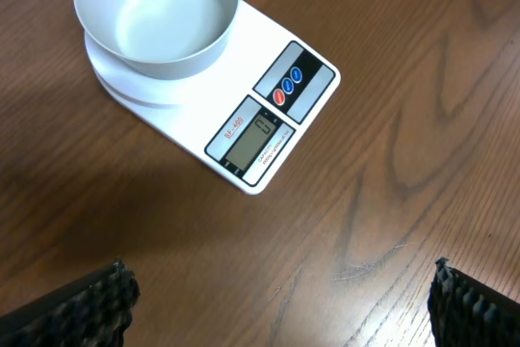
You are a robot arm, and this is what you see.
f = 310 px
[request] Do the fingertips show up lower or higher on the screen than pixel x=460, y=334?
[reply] Higher
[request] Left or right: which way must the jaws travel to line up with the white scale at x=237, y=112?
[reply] Left
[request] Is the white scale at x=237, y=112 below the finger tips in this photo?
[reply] No
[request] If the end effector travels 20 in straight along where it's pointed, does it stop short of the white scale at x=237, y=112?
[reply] No
